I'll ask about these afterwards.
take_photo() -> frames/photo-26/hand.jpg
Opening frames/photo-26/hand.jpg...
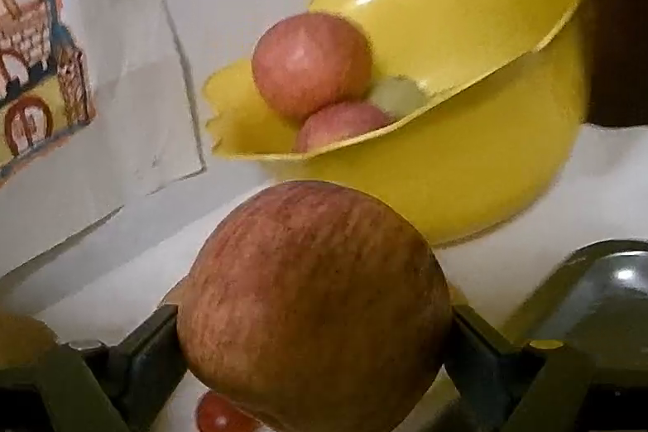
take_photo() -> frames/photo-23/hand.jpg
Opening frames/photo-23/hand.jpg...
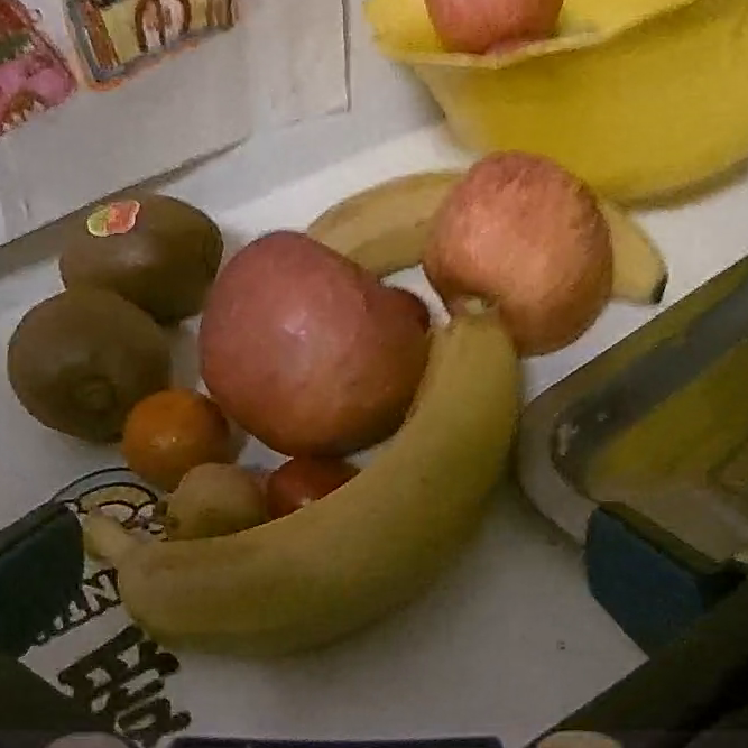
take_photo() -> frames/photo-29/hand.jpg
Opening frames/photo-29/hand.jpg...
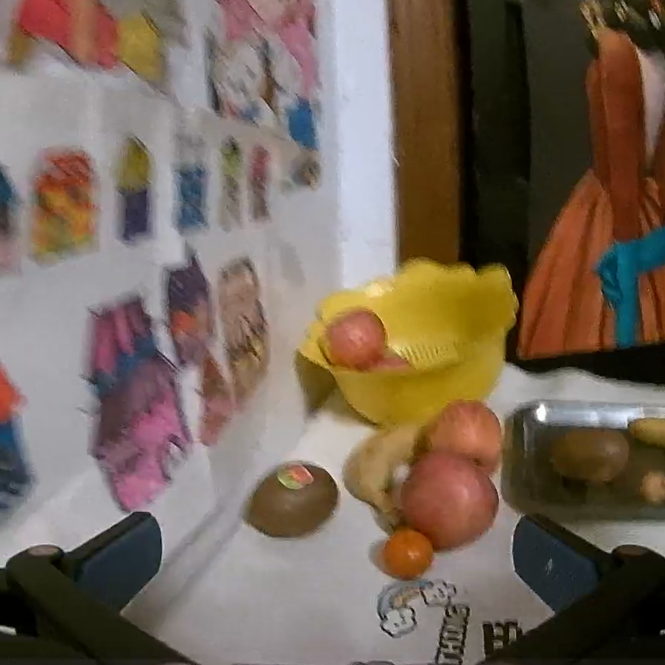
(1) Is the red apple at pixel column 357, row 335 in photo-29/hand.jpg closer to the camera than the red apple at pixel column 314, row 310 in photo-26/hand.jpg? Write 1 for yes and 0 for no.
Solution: 0
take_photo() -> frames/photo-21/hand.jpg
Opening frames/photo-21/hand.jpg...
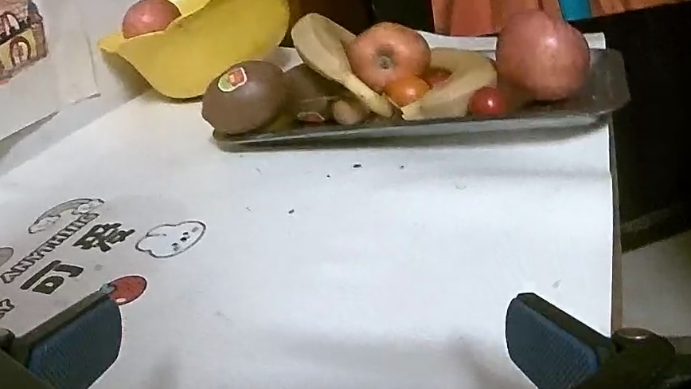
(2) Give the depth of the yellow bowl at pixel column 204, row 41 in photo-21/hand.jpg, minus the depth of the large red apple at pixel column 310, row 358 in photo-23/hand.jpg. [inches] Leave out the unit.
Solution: 12.3
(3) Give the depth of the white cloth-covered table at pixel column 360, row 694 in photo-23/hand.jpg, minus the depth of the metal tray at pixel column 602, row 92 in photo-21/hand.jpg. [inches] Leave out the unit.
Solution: -6.7
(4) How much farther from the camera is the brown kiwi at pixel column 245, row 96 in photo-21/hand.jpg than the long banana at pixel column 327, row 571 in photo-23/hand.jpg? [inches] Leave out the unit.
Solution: 8.6
